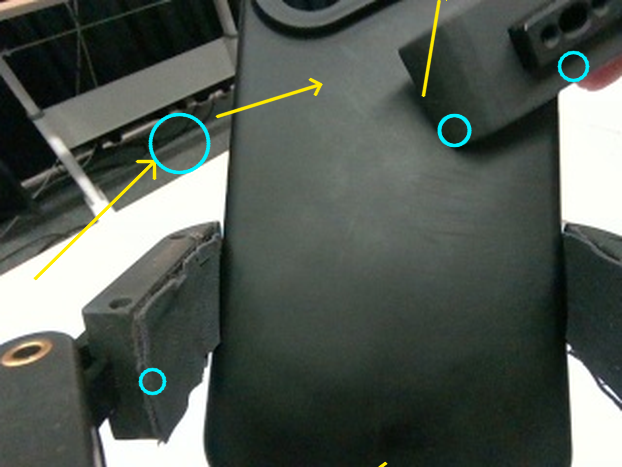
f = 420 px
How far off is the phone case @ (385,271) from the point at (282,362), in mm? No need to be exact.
28 millimetres
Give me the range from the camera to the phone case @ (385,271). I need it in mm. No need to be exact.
86 millimetres
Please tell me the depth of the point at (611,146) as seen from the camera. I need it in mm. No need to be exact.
250 millimetres
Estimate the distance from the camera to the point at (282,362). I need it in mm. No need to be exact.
88 millimetres
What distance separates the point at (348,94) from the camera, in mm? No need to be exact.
90 millimetres
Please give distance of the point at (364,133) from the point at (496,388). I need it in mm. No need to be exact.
58 millimetres
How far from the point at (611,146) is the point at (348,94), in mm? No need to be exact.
243 millimetres
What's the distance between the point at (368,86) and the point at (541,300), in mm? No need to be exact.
57 millimetres
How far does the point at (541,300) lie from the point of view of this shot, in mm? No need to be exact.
81 millimetres
